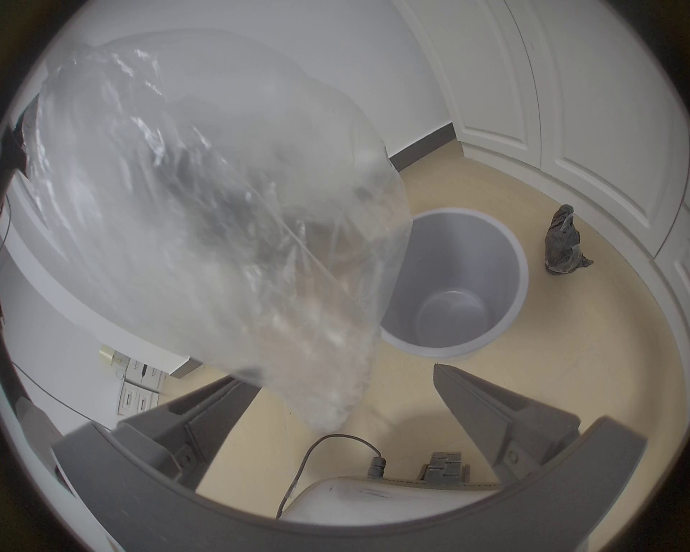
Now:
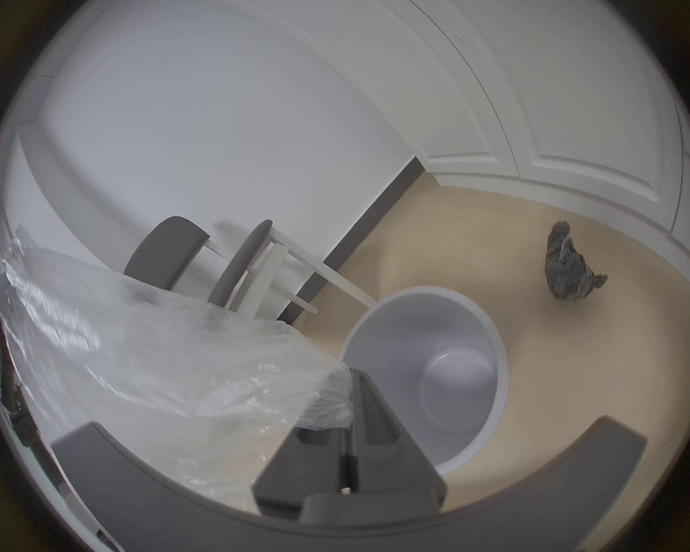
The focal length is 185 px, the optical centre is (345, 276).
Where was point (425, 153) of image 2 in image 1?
[462, 123]
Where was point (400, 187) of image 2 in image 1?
[426, 147]
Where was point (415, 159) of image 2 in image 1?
[451, 124]
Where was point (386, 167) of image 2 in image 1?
[418, 124]
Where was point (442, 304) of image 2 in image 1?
[472, 228]
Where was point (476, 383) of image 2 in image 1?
[470, 321]
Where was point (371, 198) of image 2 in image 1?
[396, 149]
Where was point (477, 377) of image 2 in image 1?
[471, 316]
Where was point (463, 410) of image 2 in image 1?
[455, 342]
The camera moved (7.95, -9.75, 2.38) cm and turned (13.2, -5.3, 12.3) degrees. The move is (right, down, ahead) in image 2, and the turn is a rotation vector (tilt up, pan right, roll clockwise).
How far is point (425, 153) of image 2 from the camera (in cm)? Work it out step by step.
In image 1: (462, 123)
Lens distortion: too large to triangulate
Depth: about 56.9 cm
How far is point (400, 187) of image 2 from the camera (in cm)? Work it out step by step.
In image 1: (426, 147)
Lens distortion: too large to triangulate
Depth: about 86.8 cm
